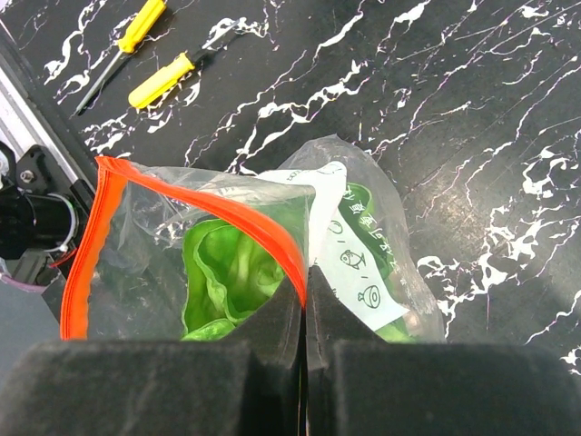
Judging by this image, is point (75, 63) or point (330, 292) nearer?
point (330, 292)

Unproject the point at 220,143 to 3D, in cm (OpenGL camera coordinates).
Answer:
(-7.3, 7.7, -41.4)

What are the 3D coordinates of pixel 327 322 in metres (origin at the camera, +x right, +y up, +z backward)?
(0.008, -0.024, -0.089)

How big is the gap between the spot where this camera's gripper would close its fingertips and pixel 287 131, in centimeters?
26.6

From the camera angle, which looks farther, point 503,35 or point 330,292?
point 503,35

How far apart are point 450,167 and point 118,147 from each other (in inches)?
13.98

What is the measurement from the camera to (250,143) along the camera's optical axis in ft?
1.326

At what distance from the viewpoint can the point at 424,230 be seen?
0.350 m

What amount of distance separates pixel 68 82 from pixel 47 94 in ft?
0.116

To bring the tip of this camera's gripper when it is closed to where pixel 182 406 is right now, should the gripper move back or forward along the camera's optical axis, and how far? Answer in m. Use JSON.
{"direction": "back", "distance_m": 0.118}

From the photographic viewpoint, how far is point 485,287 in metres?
0.332

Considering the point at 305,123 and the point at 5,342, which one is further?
the point at 5,342

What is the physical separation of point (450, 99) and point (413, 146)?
5.3 centimetres

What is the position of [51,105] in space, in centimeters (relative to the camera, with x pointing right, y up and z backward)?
(-28.8, 13.5, -48.7)

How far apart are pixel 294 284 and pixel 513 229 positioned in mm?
282

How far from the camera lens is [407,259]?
0.351 meters

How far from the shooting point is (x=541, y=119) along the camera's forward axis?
1.066 feet

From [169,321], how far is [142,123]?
0.250m

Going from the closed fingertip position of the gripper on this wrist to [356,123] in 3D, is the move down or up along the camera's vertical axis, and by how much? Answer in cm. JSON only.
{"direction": "up", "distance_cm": 11.1}

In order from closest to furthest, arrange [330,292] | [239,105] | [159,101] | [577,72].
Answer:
1. [330,292]
2. [577,72]
3. [239,105]
4. [159,101]

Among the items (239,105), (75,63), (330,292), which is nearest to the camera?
(330,292)

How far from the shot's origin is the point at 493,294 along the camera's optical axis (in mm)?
330

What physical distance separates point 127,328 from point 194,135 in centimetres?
21.5

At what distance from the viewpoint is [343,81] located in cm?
37.8

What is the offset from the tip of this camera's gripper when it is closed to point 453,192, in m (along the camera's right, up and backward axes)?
(0.140, 0.044, -0.195)

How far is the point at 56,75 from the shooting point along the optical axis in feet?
1.586

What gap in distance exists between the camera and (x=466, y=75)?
1.130 ft
